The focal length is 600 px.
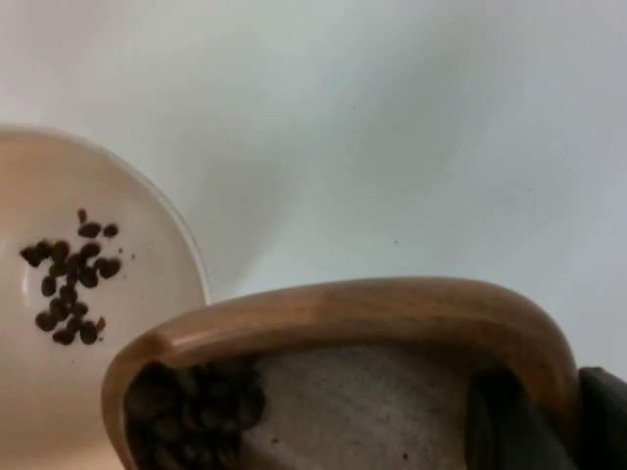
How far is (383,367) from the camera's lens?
12.5 centimetres

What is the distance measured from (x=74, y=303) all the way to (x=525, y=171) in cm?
28.3

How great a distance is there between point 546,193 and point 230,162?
7.55 inches

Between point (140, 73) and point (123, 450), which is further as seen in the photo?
point (140, 73)

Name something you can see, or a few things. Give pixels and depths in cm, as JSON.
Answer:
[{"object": "bowl", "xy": [158, 295], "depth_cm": 36.2}]

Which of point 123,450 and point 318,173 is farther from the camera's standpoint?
point 318,173

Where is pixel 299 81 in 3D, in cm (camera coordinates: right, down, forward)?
(-0.8, -10.4, 36.5)

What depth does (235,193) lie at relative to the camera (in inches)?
14.33

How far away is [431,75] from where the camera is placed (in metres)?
0.365

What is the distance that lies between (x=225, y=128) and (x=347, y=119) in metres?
0.074

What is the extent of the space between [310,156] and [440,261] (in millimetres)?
102

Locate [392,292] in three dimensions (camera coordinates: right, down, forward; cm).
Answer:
(1.4, 0.7, 10.8)

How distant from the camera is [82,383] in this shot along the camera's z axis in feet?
1.180

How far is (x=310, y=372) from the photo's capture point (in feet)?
0.419

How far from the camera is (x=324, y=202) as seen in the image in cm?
36.4

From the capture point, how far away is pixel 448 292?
4.21 inches

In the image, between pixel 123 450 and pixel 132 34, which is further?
pixel 132 34

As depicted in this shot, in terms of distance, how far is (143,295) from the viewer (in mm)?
363
